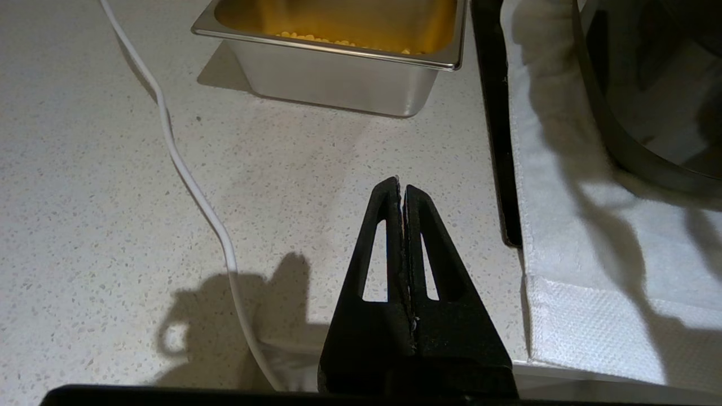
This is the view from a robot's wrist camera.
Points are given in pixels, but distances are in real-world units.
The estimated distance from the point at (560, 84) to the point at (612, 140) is 11.5 cm.
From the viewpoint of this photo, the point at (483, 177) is 37.4 cm away.
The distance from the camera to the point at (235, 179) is 35.1 cm.
